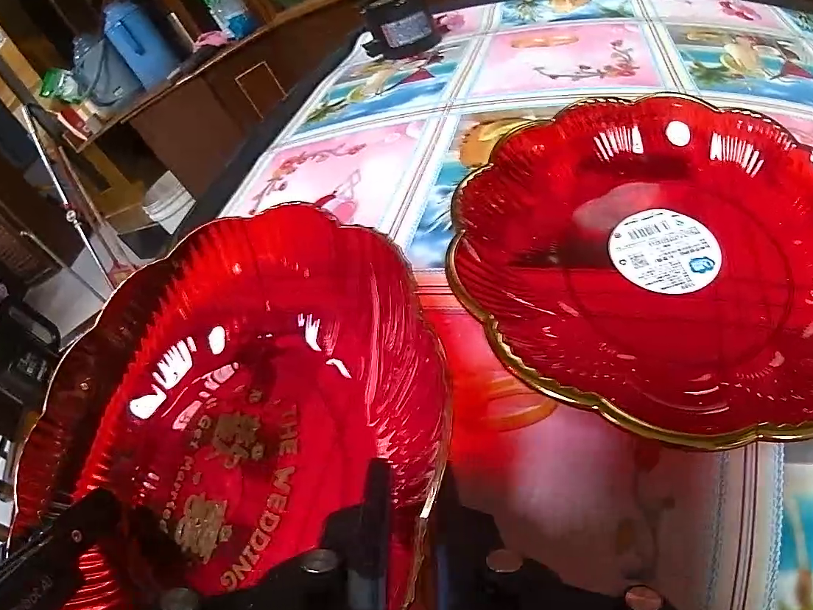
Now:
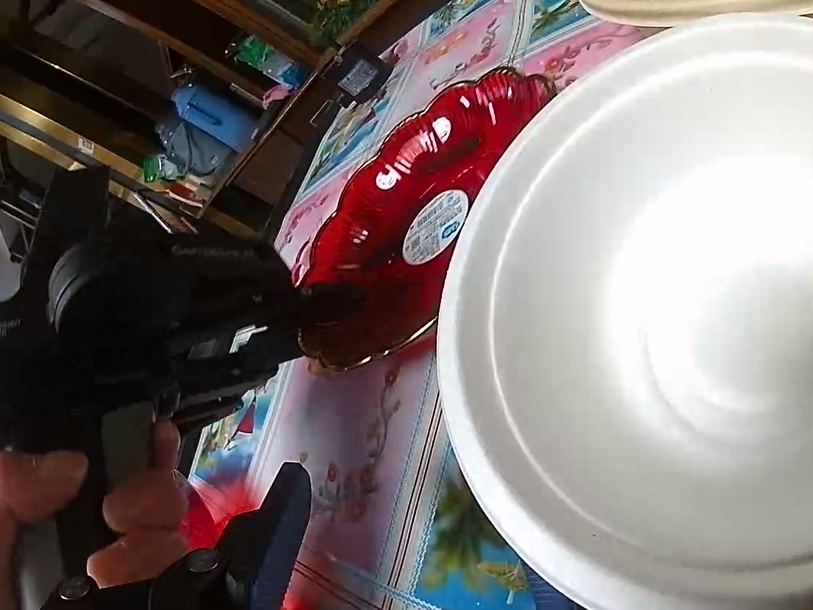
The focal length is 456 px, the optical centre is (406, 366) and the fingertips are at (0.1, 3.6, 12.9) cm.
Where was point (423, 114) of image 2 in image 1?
[642, 106]
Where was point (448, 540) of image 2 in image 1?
out of view
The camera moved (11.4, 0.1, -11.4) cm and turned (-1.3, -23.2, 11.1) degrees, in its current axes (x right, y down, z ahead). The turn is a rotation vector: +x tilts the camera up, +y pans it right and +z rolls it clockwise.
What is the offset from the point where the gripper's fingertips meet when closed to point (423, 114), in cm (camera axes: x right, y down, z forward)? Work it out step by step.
Match in image 1: (642, 106)
Lens distortion: too large to triangulate
Estimated depth: about 20.8 cm
Right of the camera: about 0.9 cm
Down from the camera: about -12.9 cm
Offset = (right, down, depth) - fingertips = (0.9, -12.9, 20.8) - (0.1, 3.6, 12.9) = (0.8, -16.5, 7.9) cm
Between the fingers? no
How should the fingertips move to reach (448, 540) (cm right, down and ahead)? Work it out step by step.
Match in image 1: out of view, so can't triangulate
Estimated depth: about 13.3 cm
Right of the camera: about 1.3 cm
Down from the camera: about 5.4 cm
Offset = (right, down, depth) - fingertips = (1.3, 5.4, 13.3) - (0.1, 3.6, 12.9) = (1.2, 1.8, 0.4) cm
Between the fingers? maybe
